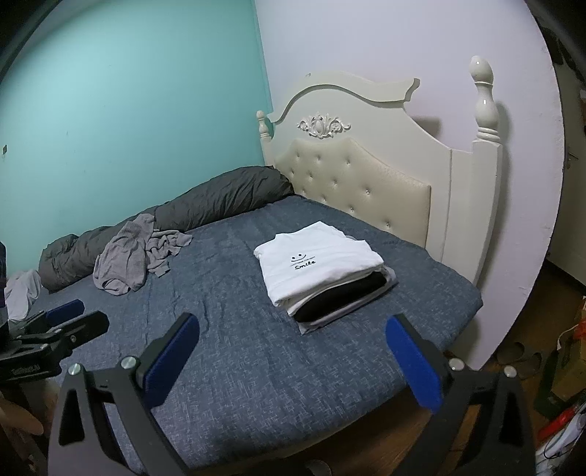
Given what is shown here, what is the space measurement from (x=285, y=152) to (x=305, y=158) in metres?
0.233

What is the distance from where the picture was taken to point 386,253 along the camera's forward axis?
0.636 meters

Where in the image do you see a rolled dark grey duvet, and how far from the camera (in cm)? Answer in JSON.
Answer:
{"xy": [205, 205], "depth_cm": 111.4}

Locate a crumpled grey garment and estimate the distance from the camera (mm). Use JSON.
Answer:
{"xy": [136, 253], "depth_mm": 839}

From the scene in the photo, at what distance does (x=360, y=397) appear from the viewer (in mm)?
313

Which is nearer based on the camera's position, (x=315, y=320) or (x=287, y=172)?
(x=315, y=320)

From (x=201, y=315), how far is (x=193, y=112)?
4.229ft

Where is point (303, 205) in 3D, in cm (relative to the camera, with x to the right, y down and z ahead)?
(4.9, -22.1, 109.4)

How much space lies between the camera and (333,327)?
1.505ft

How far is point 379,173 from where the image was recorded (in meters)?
0.657

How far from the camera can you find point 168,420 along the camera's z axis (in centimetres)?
30.8

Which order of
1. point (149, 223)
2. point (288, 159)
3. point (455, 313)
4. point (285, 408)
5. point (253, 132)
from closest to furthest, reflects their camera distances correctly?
point (285, 408)
point (455, 313)
point (149, 223)
point (288, 159)
point (253, 132)

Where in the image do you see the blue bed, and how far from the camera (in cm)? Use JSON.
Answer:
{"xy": [238, 352], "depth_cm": 45.3}

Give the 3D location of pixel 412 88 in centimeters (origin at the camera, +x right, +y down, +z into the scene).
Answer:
(30.6, -41.5, 40.1)

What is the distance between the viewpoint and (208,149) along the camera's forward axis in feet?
4.310

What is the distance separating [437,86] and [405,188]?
0.339 meters

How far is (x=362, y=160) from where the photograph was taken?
27.54 inches

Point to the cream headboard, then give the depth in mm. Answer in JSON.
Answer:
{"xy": [366, 176], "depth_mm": 712}

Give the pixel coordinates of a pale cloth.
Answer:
(22, 293)

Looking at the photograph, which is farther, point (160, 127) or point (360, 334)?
point (160, 127)

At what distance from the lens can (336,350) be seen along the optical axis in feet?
1.335

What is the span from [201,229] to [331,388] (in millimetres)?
1026
